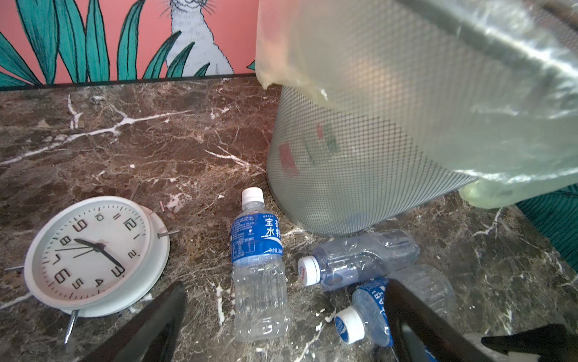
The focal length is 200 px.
- Would a robot that believes the clock is further left than the blue-labelled bottle at [257, 260] in this view be mistaken?
- No.
- Between the claim that the clock is further left than the blue-labelled bottle at [257, 260] and the claim that the blue-labelled bottle at [257, 260] is further left than the clock, which is correct, the first claim or the second claim?
- The first claim.
